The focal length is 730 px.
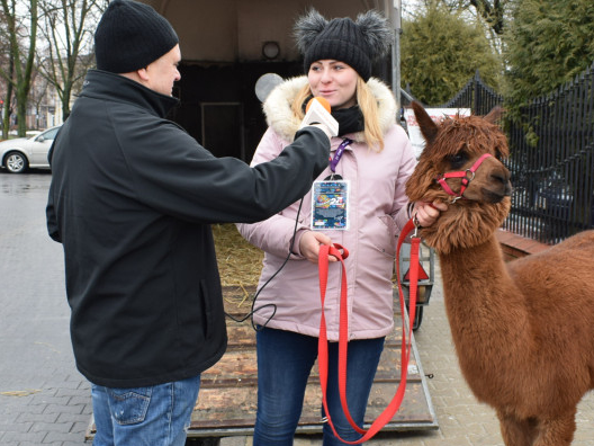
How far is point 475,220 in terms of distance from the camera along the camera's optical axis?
2.57 meters

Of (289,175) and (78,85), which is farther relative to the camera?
(78,85)

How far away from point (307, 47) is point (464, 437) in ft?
8.75

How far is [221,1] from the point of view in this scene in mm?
8381

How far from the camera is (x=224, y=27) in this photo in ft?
28.0

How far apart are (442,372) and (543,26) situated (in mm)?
6086

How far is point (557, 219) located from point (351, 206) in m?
6.61

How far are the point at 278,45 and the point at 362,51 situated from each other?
233 inches

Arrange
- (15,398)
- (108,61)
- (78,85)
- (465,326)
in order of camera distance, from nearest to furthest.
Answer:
1. (108,61)
2. (465,326)
3. (15,398)
4. (78,85)

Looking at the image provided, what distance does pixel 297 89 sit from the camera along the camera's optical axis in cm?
299

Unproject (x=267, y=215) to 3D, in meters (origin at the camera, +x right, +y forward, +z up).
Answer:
(-0.09, 2.30, 0.02)

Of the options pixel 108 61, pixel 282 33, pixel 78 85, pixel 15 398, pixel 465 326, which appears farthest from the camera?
pixel 78 85

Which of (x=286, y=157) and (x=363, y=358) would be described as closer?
(x=286, y=157)

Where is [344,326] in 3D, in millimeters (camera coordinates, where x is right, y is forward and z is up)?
(183, 2756, -391)

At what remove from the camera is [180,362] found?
2.33 meters

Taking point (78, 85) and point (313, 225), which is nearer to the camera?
point (313, 225)

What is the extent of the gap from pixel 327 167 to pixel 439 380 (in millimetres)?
3191

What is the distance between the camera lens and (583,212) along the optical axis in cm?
826

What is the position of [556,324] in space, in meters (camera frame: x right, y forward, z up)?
(1.01, 2.82, -0.40)

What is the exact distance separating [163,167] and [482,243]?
1.22 m

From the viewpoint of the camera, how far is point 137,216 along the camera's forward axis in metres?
2.23

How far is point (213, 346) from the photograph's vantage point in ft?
8.09

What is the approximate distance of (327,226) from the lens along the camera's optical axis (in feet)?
9.45
